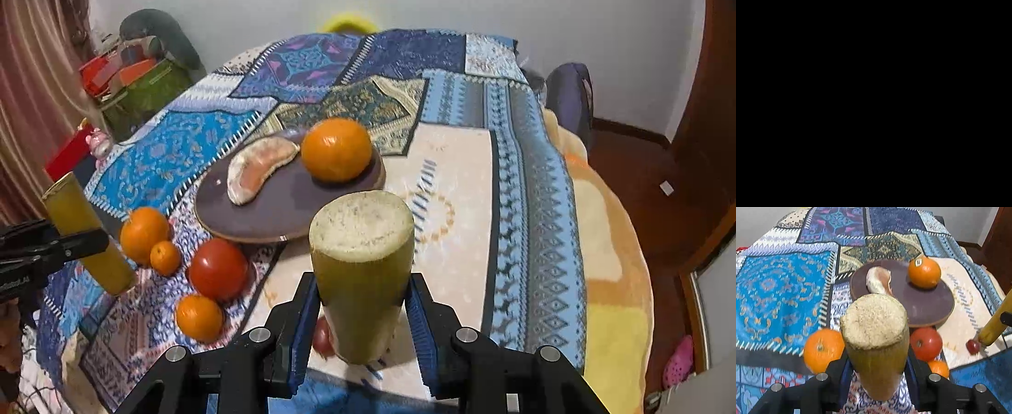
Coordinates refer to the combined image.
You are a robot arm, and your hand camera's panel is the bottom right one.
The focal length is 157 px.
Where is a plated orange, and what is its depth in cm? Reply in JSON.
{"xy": [924, 272], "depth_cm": 27.6}
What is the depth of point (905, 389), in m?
0.182
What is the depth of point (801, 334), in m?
0.215
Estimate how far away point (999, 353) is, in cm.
23.0
